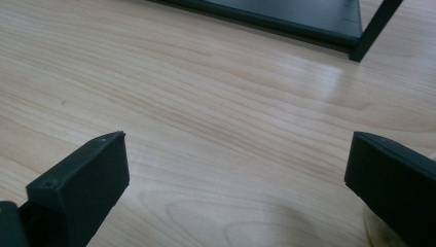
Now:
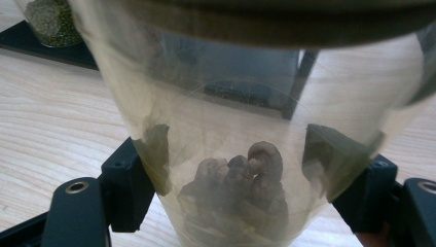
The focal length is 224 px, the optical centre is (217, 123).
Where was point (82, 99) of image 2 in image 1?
[133, 21]
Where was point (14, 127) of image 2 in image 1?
[63, 36]
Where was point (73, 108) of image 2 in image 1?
[124, 27]
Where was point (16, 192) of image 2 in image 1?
[73, 91]
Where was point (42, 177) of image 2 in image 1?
[99, 81]
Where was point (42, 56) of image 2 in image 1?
out of view
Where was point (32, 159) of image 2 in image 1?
[86, 64]
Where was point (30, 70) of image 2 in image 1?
out of view
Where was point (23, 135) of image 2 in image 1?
[73, 44]
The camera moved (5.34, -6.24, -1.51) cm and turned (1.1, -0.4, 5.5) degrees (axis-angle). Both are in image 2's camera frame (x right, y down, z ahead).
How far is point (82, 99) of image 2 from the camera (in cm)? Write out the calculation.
Same point in image 1: (133, 21)
Lens distortion: small
Without the rotation = (133, 21) rotated by (-1.1, 0.4, -5.5) degrees = (126, 35)
Shift in y = 35 - 99 = -64 px
Pixels from centre = 35 - 123 = -88 px
Depth = (focal length * move down - pixels from centre * move ahead) / shift = (224 * (-6.24) - (-88) * (-1.51)) / (-64) = (-1397.76 - 132.88) / (-64) = -1530.64 / (-64) = 23.9 cm
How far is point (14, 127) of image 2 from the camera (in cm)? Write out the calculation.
Same point in image 1: (63, 36)
Lens distortion: small
Without the rotation = (63, 36) rotated by (-1.1, 0.4, -5.5) degrees = (59, 56)
Shift in y = 56 - 127 = -71 px
Pixels from centre = 56 - 123 = -67 px
Depth = (focal length * move down - pixels from centre * move ahead) / shift = (224 * (-6.24) - (-67) * (-1.51)) / (-71) = (-1397.76 - 101.17) / (-71) = -1498.93 / (-71) = 21.1 cm
